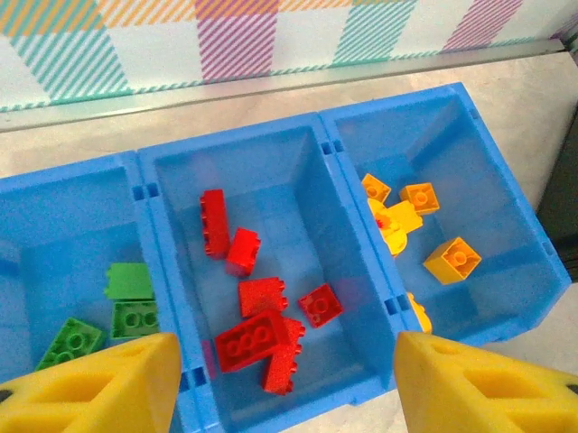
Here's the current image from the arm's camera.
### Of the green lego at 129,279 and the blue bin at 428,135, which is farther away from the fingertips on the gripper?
the blue bin

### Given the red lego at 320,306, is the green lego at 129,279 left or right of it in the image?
left

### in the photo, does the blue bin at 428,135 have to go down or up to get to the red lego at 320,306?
down

